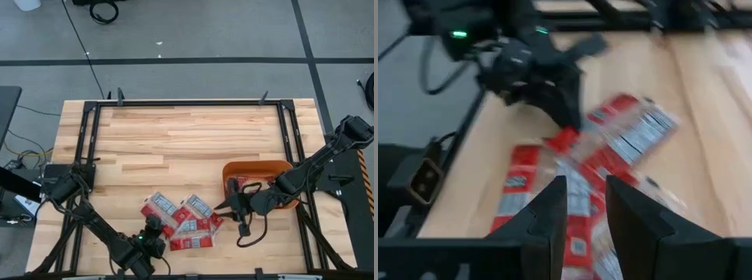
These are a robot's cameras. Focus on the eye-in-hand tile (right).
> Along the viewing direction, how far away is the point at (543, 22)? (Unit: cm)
33.2 centimetres
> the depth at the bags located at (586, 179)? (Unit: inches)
11.8 inches
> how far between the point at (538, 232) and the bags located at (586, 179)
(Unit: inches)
9.6 inches
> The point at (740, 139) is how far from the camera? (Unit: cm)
34.0 centimetres
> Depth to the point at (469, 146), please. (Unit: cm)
36.9 centimetres
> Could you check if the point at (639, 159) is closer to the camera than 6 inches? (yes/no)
no
